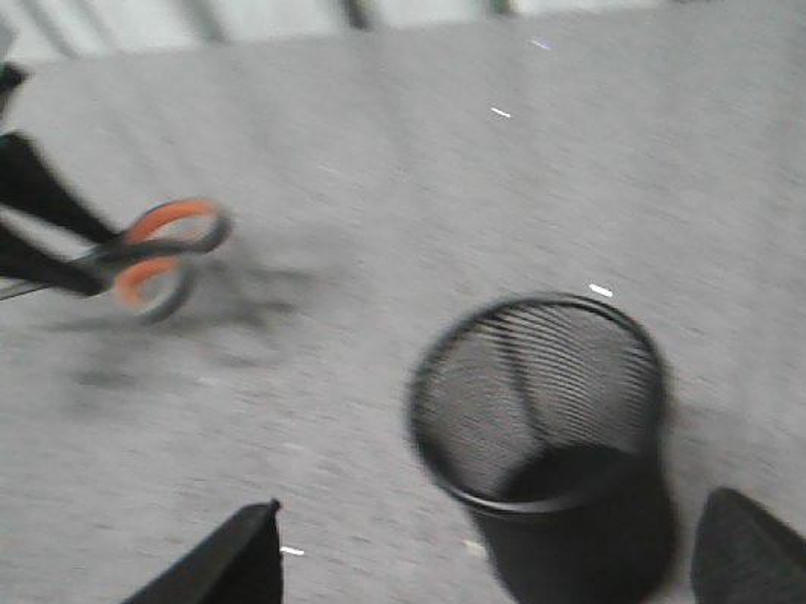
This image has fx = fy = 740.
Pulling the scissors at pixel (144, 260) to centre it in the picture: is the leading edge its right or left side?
Right
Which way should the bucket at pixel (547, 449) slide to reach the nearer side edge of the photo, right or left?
Right
